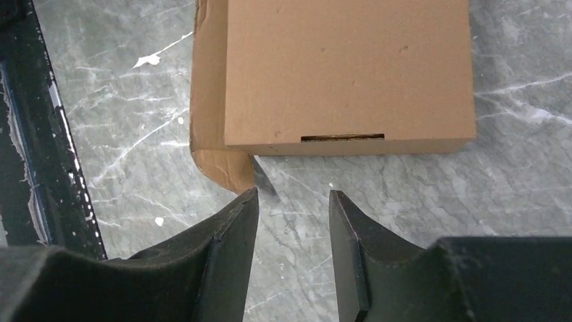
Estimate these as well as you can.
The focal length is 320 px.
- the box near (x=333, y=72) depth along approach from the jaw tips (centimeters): 12
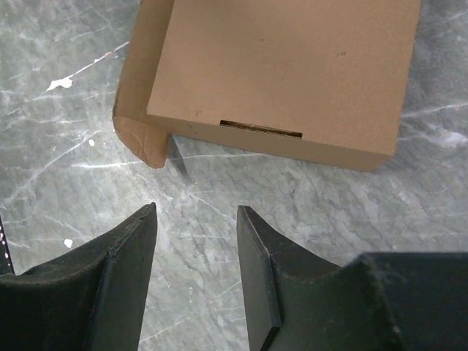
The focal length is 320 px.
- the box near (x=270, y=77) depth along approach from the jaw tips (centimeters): 12
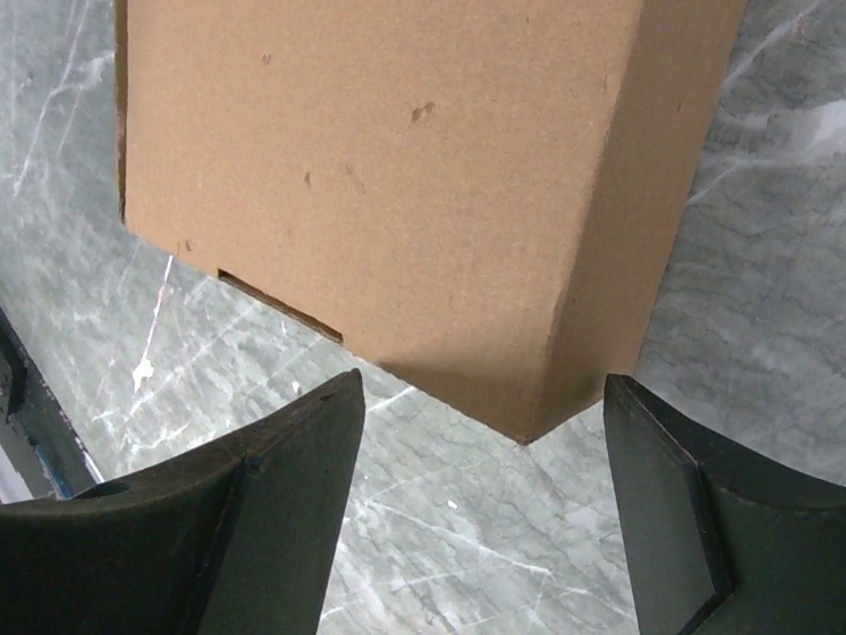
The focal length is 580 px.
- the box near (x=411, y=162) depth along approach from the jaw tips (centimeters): 3
